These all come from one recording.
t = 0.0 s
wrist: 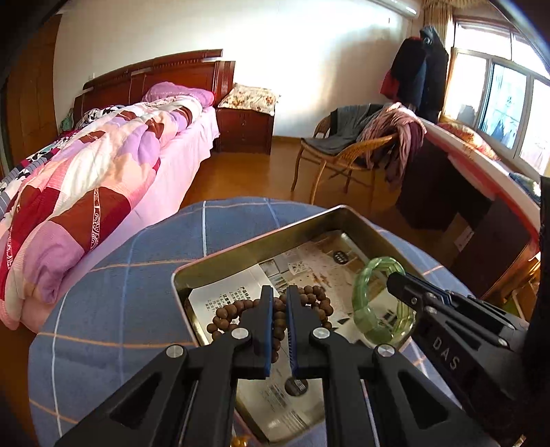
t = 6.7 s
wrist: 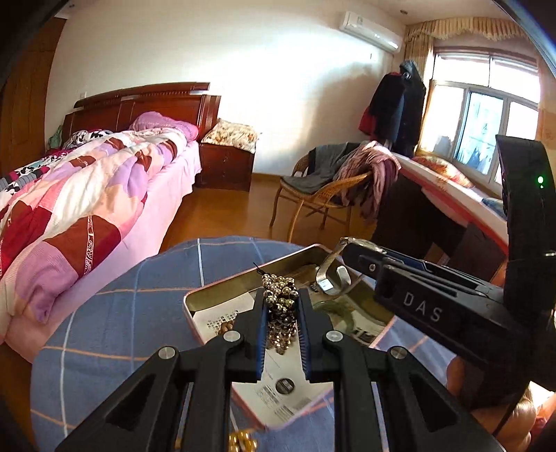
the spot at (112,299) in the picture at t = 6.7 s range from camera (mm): 199
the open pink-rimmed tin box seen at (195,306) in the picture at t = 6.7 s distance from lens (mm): 216
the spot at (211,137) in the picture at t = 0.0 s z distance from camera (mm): 1597
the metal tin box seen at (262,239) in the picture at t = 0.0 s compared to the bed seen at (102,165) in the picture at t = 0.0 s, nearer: metal tin box
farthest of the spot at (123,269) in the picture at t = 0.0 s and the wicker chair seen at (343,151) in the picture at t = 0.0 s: wicker chair seen at (343,151) in the picture at t = 0.0 s
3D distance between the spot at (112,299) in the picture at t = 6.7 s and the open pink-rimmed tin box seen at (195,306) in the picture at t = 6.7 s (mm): 116
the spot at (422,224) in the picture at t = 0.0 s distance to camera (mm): 1348
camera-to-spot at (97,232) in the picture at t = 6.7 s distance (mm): 399
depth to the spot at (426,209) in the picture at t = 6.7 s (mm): 1291
